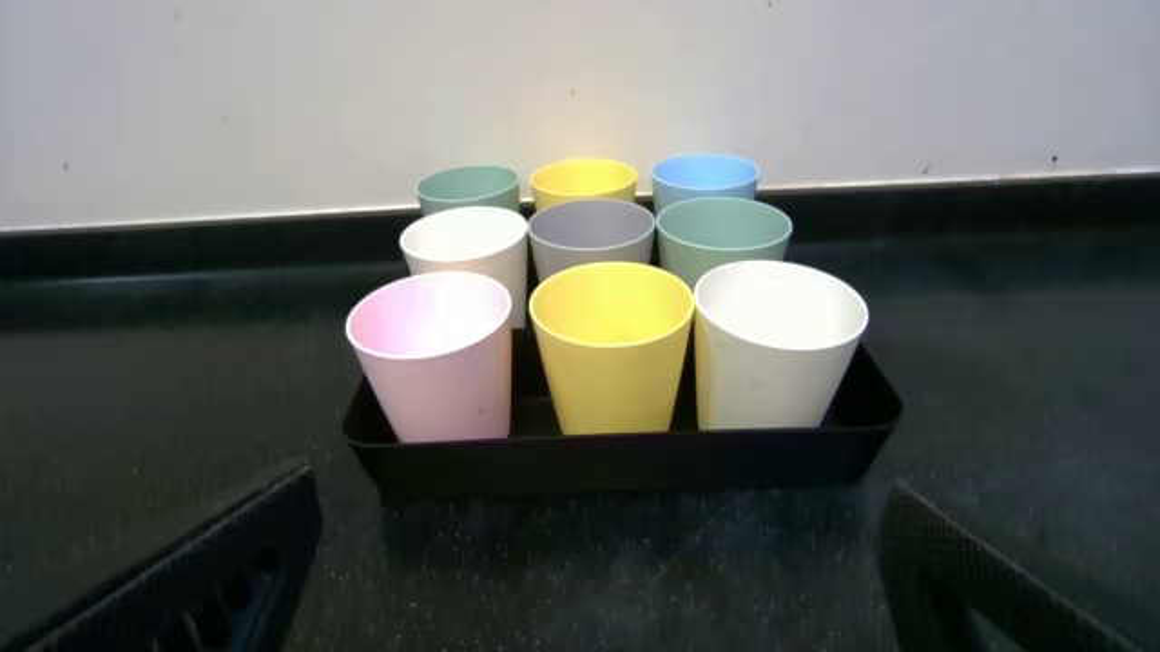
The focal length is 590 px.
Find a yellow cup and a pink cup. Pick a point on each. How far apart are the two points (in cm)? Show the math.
Yellow cup: at (609, 310), depth ~ 30.6 cm
Pink cup: at (428, 332), depth ~ 29.1 cm
Offset in the image plane ~ 9.1 cm
Depth offset = 30.6 - 29.1 = 1.5 cm
Total distance = sqrt(offset in the image plane**2 + depth offset**2) = sqrt(9.1**2 + 1.5**2) = 9.2 cm
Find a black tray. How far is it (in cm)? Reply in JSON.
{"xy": [533, 462], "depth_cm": 27.0}
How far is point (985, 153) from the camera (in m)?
0.46
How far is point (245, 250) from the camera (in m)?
0.50
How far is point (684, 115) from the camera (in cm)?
44.5
